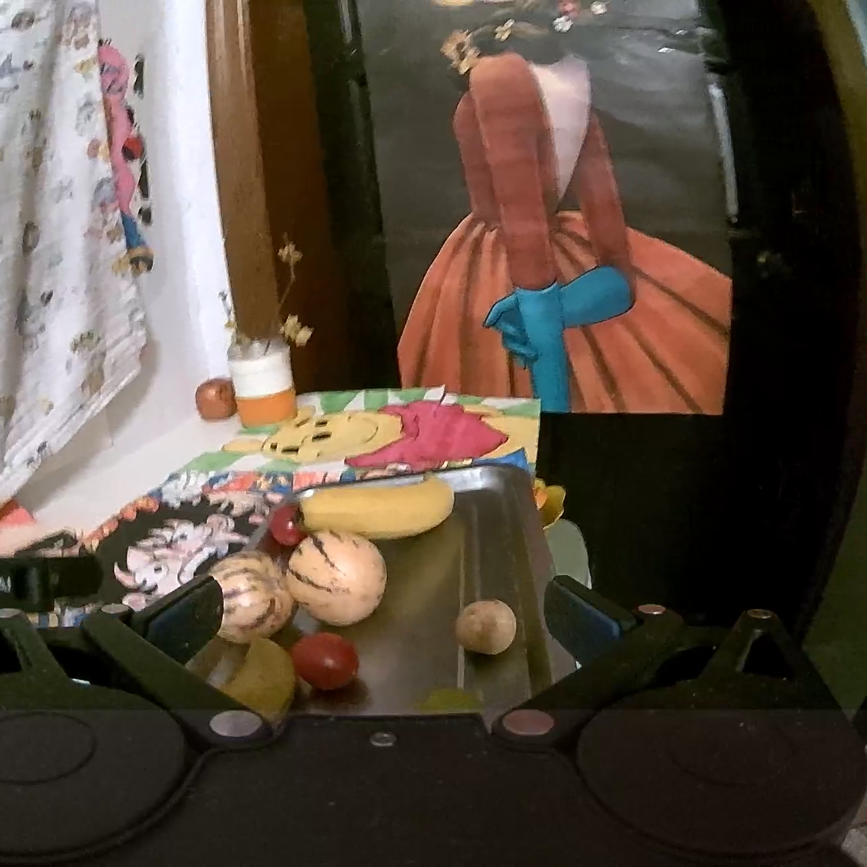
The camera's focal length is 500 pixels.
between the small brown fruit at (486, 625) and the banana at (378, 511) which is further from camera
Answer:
banana
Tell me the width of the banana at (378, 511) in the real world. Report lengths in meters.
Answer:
0.032
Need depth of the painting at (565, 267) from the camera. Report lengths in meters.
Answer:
0.730
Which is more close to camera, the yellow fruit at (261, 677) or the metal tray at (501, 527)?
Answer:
yellow fruit
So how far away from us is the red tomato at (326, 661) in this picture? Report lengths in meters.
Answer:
0.219
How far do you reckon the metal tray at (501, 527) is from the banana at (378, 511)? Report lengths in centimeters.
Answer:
8.9
